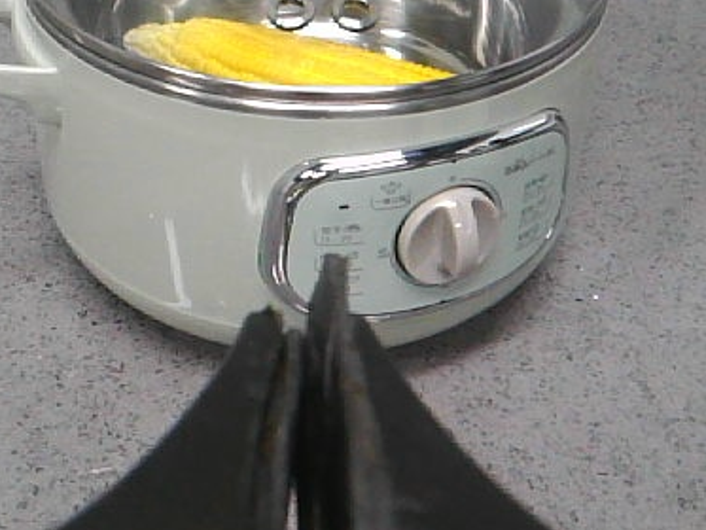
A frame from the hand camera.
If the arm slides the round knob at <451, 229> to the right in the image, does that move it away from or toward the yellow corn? away from
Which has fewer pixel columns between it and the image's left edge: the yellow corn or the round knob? the yellow corn
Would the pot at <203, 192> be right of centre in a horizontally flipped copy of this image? yes
